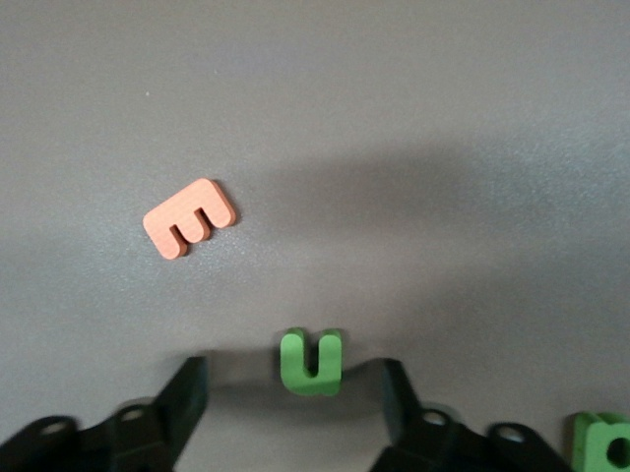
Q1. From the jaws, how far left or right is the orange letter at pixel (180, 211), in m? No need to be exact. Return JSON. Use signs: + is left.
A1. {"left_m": 0.04}

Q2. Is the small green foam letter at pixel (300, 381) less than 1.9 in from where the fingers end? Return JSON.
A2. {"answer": true}

